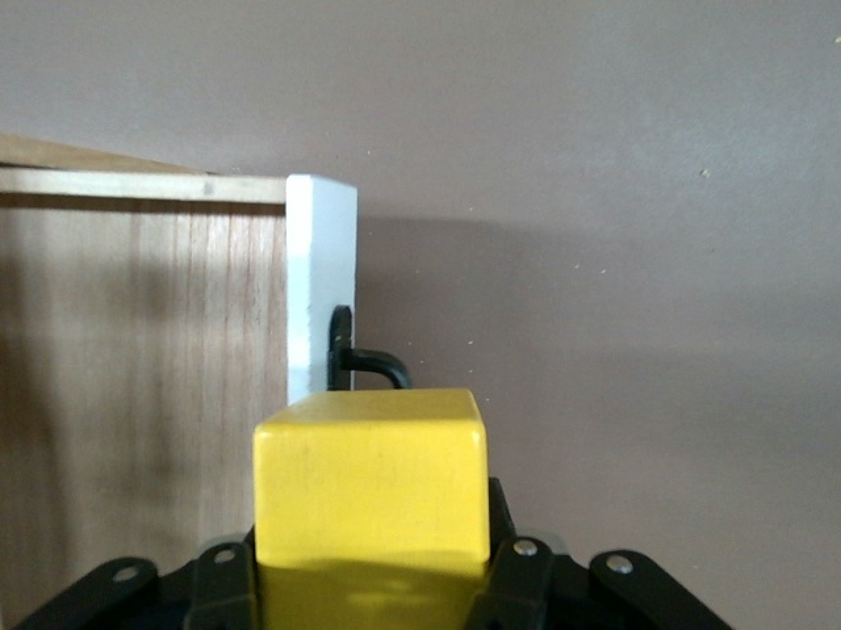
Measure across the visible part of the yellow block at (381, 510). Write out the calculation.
Real span ≈ 4.9 cm
Endpoints: (256, 513), (486, 508)
Apparent span = sqrt((486 - 256)^2 + (513 - 508)^2) = 230 px
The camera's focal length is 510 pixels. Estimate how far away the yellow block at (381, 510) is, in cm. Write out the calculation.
Distance = focal length * real span / apparent span = 510 * 4.9 / 230 = 10.9 cm
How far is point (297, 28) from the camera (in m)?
0.347
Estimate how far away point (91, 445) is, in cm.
27.8
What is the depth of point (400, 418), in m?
0.111
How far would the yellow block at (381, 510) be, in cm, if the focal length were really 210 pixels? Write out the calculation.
Distance = focal length * real span / apparent span = 210 * 4.9 / 230 = 4.5 cm
